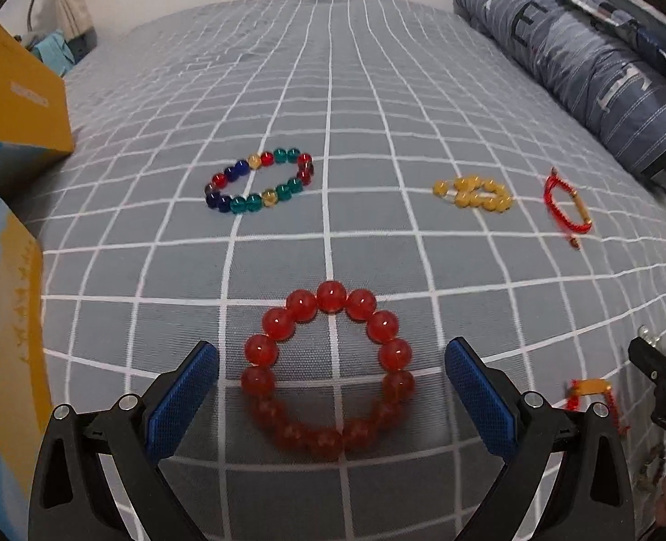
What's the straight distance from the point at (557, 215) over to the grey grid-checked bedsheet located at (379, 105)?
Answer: 19.6 cm
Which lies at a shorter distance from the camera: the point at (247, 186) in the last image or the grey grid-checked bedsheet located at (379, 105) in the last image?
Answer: the point at (247, 186) in the last image
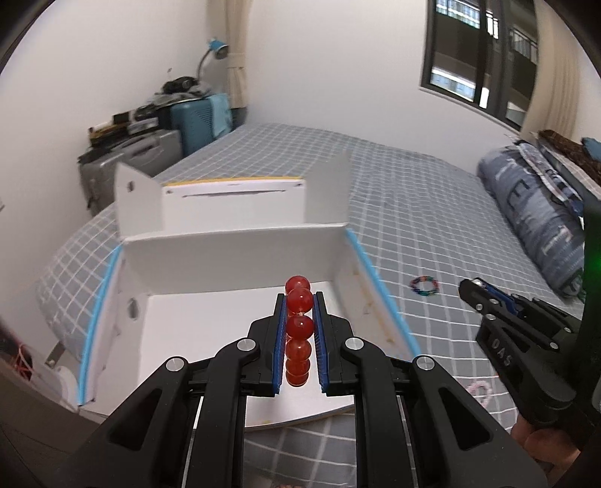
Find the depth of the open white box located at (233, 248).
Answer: 31.3 cm
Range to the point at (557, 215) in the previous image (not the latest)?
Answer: 16.8 cm
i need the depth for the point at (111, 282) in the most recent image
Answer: 21.4 cm
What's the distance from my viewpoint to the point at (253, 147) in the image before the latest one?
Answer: 19.3 cm
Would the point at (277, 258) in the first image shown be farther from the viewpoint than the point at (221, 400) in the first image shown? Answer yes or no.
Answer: yes
